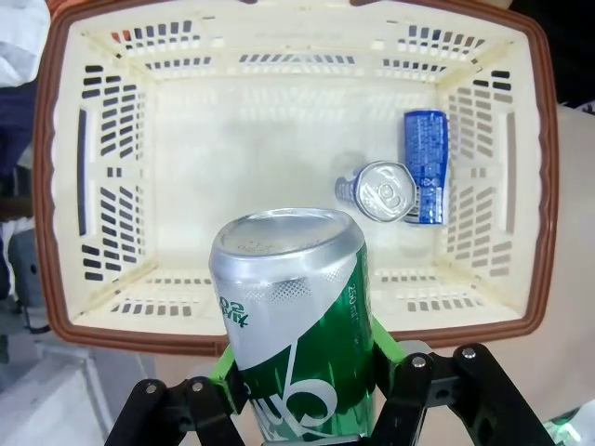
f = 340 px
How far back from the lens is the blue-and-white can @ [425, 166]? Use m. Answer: ~0.351 meters
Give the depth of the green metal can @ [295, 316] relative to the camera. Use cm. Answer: ~9.8 centimeters
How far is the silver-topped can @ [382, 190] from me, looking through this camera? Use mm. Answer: ~271 millimeters
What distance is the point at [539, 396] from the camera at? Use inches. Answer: ~18.1 inches
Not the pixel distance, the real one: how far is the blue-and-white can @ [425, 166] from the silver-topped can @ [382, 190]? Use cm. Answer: ~11.3 centimeters
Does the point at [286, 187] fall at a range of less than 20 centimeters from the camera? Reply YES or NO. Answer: NO
